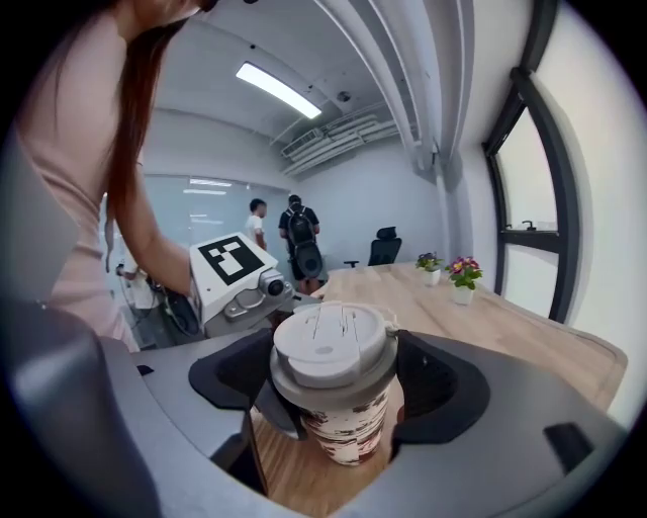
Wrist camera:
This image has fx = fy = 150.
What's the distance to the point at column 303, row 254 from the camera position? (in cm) 210.4 centimetres.
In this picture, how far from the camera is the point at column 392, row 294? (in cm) 60.2 centimetres.
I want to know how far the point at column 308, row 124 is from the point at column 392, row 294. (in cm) 353.7 centimetres.
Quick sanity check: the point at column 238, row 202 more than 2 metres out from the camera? Yes.
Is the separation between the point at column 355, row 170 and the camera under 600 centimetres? Yes.
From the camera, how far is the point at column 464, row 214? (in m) 1.384 metres.
